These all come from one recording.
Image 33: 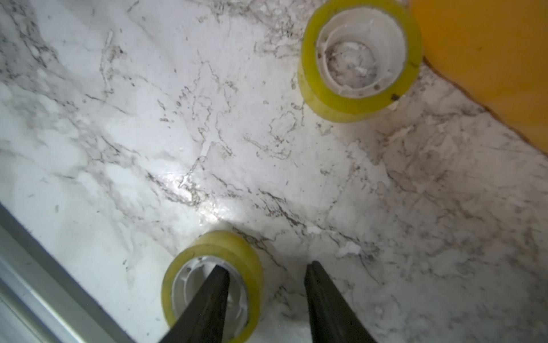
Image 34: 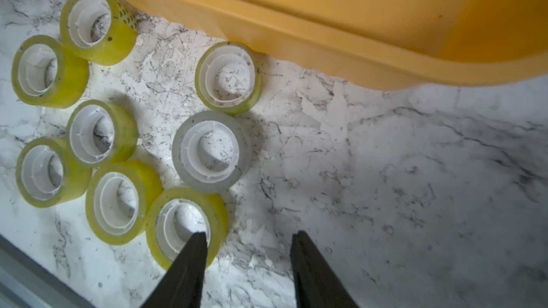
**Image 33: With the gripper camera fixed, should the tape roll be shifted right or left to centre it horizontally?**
left

